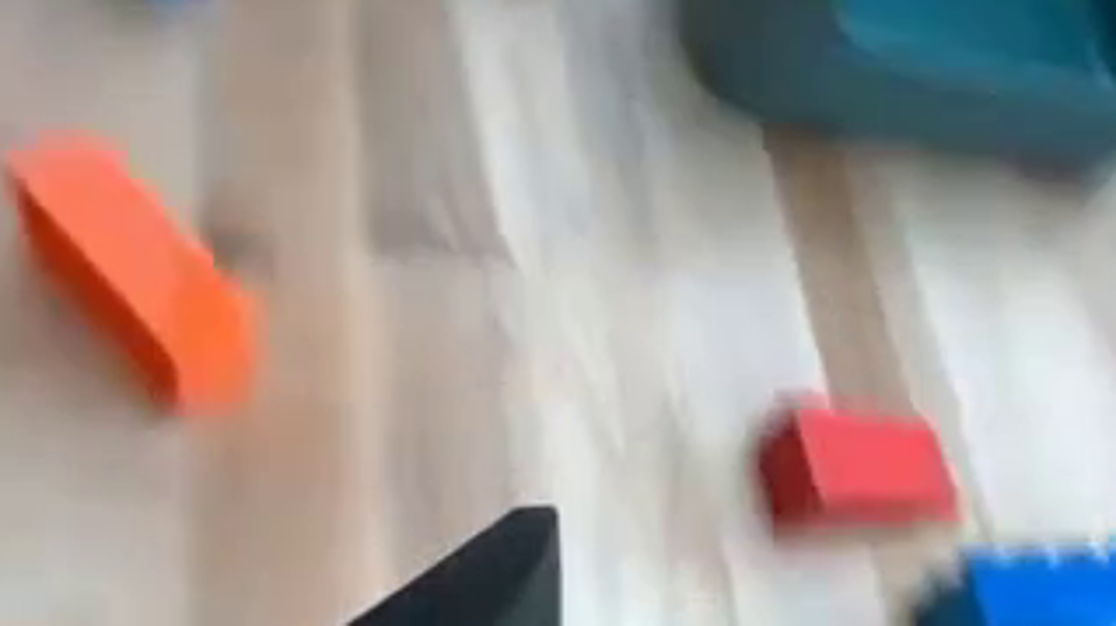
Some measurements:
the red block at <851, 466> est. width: 30 mm.
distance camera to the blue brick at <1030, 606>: 285 mm.
